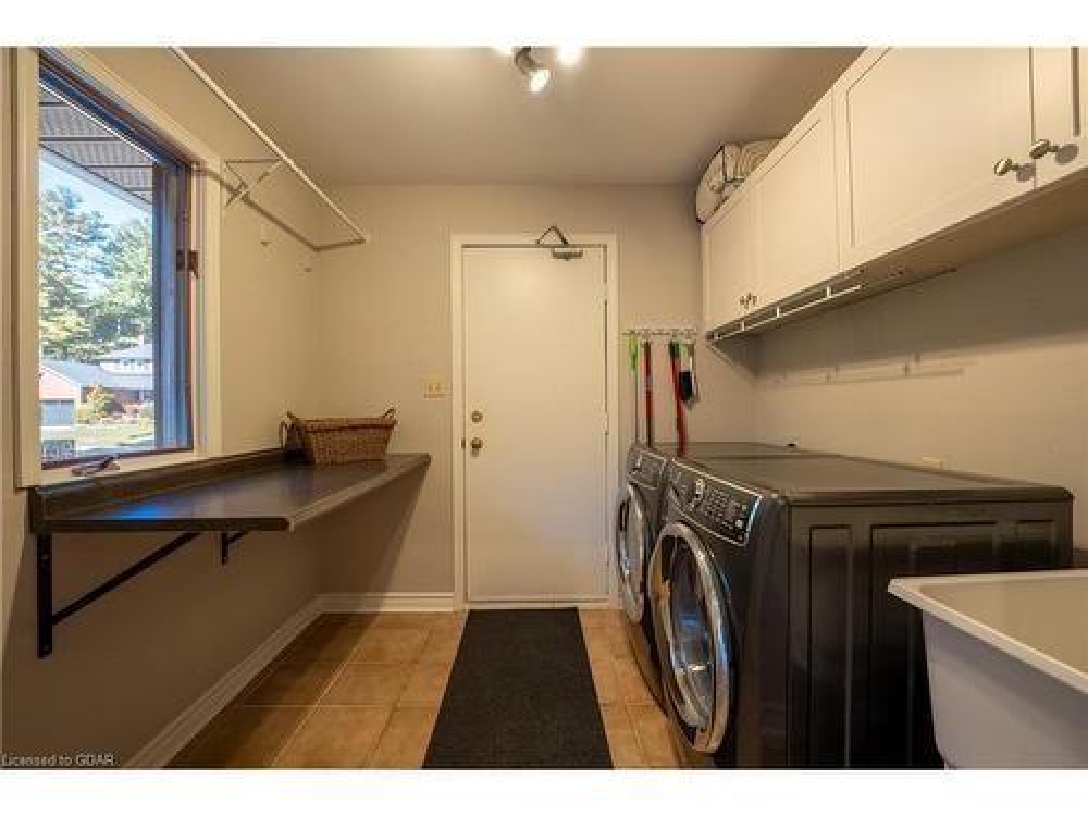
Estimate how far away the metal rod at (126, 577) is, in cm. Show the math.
Edge pixels: (52, 620), (195, 533)
True size: about 43.8 cm
Size in pixels = sqrt((195 - 52)^2 + (620 - 533)^2) = 167 px
Focal length: about 460 px
Depth = focal length * true size / size in pixels = 460 * 43.8 / 167 = 120.6 cm
